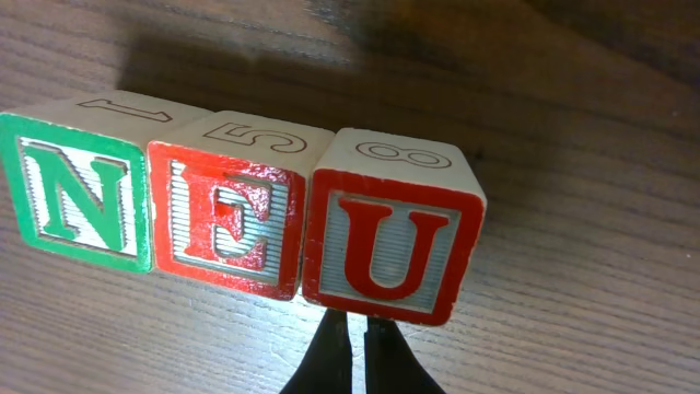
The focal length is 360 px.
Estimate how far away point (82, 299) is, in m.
0.12
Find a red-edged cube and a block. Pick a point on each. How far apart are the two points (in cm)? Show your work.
Red-edged cube: at (232, 163), depth ≈ 6.2 cm
Block: at (397, 206), depth ≈ 6.0 cm
Gap in the image plane ≈ 2.9 cm
Depth gap = 6.2 - 6.0 = 0.2 cm
Distance = √(gap in the image plane² + depth gap²) = √(2.9² + 0.2²) = 2.9 cm
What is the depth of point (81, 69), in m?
0.09
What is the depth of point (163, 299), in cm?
11.9
